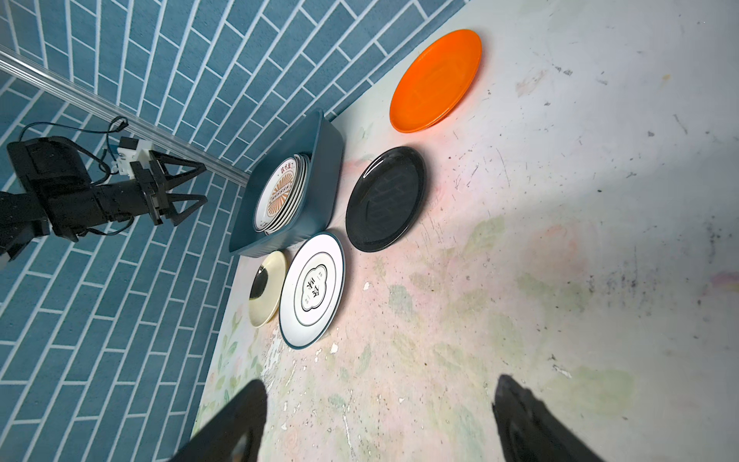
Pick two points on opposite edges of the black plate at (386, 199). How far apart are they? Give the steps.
True size ≈ 15.0 cm
Edges: (361, 250), (412, 148)
Size in pixels = √((412 − 361)² + (250 − 148)²) = 114 px
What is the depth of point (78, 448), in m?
0.535
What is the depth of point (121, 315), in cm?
62.2
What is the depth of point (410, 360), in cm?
27.7
